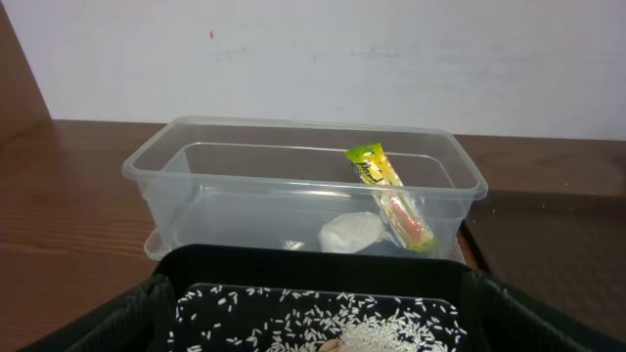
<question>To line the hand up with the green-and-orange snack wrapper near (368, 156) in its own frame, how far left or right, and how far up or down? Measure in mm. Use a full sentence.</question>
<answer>Aligning the claw with the green-and-orange snack wrapper near (368, 156) in the gripper's own frame takes 57 millimeters right and 59 millimeters down.</answer>
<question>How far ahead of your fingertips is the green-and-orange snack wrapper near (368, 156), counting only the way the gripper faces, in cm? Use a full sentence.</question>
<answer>The forward offset of the green-and-orange snack wrapper near (368, 156) from the gripper's fingertips along the gripper's pointing direction is 24.5 centimeters.</answer>
